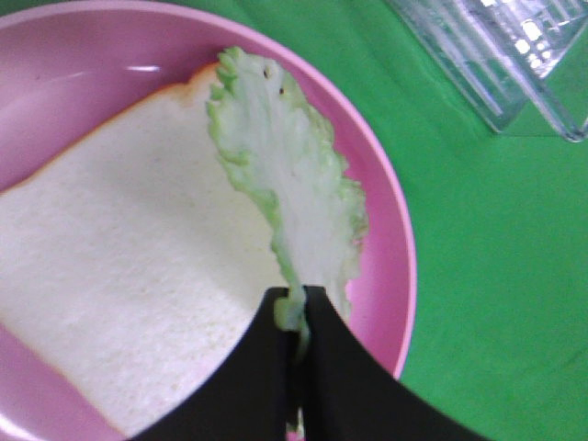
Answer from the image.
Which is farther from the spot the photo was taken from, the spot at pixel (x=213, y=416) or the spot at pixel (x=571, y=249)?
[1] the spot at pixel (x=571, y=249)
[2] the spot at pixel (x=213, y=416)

[1]

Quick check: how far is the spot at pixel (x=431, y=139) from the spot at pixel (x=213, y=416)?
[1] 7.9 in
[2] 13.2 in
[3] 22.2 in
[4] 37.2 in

[1]

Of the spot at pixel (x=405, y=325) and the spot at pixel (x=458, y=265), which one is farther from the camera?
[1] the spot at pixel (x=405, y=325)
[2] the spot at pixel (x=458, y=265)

[2]

